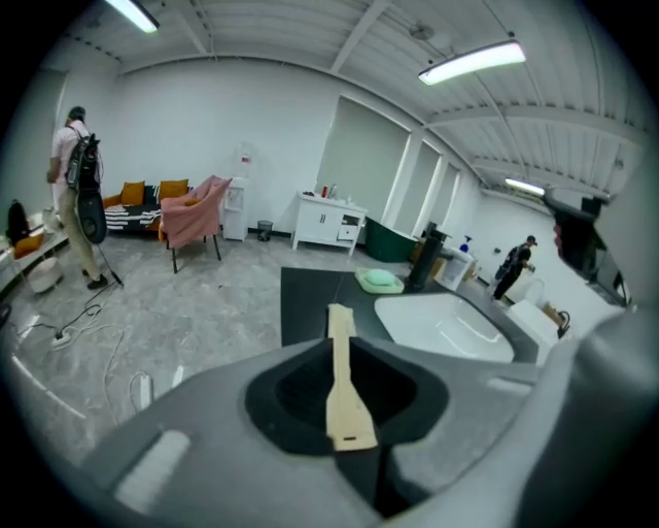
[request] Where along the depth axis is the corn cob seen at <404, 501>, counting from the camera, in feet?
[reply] not visible
[request] Point to a desk, then give the depth in feet.
[reply] <306, 298>, 0.9 ft
